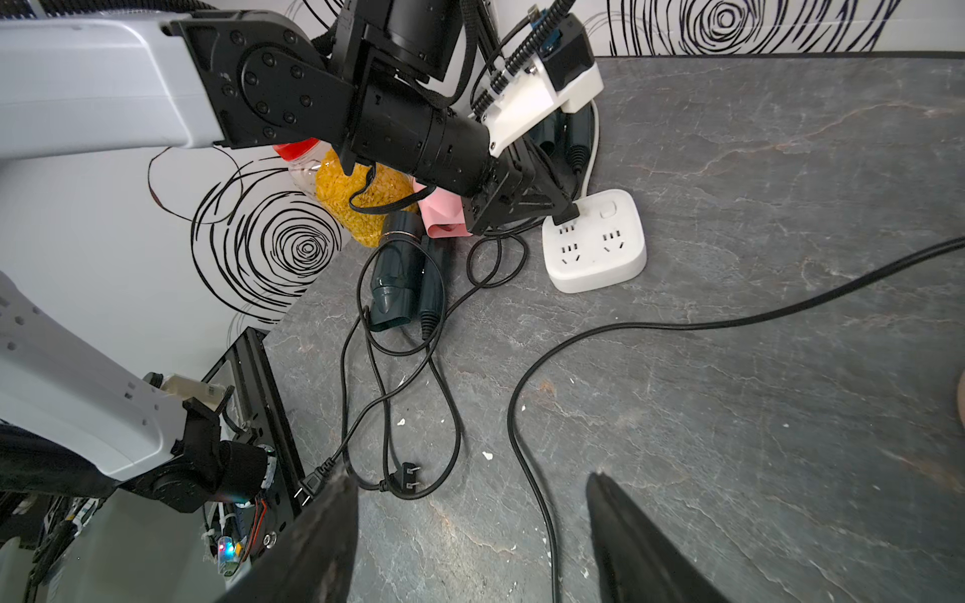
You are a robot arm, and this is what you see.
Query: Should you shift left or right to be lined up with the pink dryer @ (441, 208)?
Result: left
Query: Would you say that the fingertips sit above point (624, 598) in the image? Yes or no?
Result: yes
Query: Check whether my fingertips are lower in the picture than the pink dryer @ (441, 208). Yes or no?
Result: yes
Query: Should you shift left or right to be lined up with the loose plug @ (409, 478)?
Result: left
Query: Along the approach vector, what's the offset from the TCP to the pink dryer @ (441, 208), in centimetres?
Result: approximately 40 cm
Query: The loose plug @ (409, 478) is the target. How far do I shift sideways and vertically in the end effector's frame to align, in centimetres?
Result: left: 7 cm; down: 22 cm
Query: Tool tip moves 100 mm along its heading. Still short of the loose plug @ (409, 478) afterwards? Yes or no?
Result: yes
